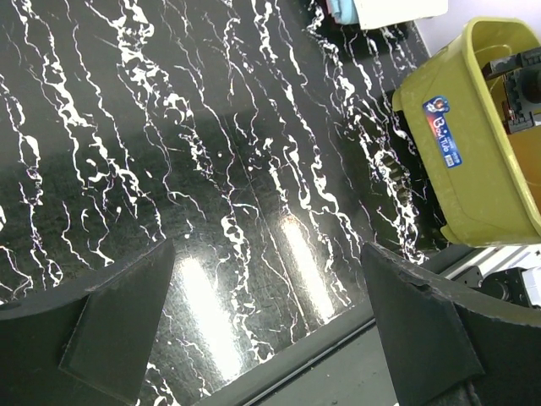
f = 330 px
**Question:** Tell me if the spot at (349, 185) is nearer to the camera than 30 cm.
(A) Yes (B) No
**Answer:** B

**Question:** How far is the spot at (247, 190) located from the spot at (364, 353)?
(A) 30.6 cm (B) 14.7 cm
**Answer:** A

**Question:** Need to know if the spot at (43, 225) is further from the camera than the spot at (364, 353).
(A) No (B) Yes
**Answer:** A

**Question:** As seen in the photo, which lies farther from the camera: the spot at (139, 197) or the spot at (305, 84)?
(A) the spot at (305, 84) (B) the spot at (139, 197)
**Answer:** A

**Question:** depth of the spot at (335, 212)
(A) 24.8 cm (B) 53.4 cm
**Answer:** B

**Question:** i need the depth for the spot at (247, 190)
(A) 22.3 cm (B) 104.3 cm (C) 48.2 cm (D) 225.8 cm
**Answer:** C

